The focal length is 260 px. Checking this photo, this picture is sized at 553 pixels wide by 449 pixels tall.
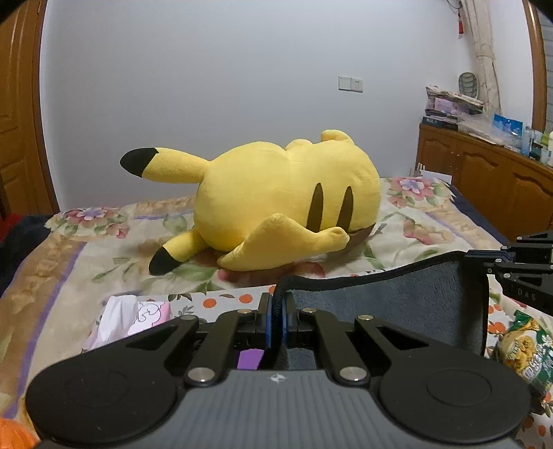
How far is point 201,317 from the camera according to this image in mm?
348

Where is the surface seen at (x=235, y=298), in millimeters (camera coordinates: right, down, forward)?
(-67, 91, 387)

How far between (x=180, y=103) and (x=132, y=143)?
1.188 ft

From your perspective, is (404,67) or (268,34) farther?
(404,67)

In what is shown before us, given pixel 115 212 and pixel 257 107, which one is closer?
pixel 115 212

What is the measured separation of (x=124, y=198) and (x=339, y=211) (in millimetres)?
1424

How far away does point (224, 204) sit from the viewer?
42.0 cm

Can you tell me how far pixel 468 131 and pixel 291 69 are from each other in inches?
43.86

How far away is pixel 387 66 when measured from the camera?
1292 mm

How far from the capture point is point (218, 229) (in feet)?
1.432

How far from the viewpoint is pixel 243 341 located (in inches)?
3.75

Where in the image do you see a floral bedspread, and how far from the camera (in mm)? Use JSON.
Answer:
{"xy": [408, 238], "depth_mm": 584}

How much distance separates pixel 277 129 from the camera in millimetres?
1398

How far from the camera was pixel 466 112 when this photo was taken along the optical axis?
1.215 metres

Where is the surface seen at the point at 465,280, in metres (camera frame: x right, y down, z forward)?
(0.197, 0.044, 0.218)

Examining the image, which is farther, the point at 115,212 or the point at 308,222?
the point at 115,212

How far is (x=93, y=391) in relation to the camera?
0.042 meters

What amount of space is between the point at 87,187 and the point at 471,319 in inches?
72.01
